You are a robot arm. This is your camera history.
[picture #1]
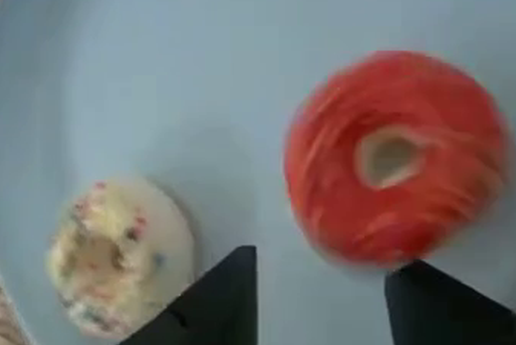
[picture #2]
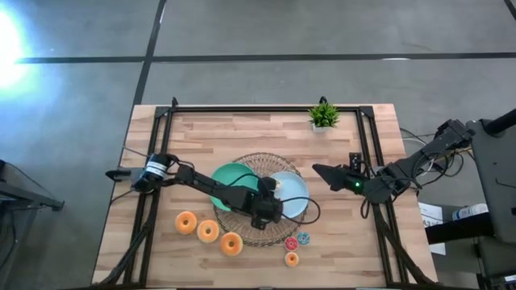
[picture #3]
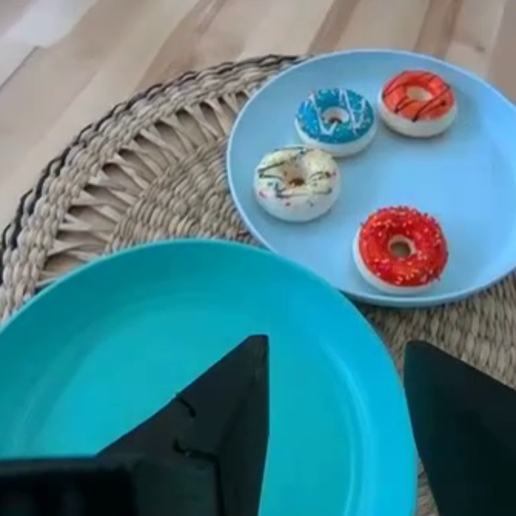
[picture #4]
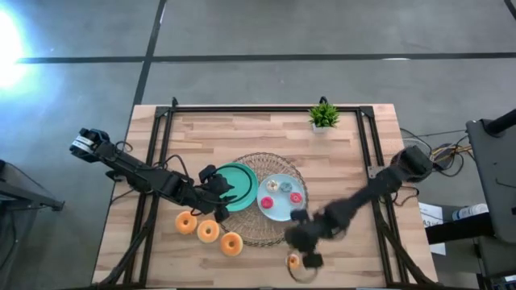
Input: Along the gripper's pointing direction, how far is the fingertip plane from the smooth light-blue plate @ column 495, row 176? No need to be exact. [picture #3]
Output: 21 centimeters.
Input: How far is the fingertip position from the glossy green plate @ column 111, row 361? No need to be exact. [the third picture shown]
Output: 17 centimeters.
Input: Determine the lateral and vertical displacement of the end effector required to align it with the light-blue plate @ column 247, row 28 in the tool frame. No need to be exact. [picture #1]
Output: 2 centimeters to the left / 5 centimeters up.
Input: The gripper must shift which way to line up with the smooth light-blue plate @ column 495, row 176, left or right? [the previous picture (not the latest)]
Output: Right.
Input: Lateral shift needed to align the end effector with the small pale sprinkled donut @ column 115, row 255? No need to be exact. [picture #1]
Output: 6 centimeters to the left.
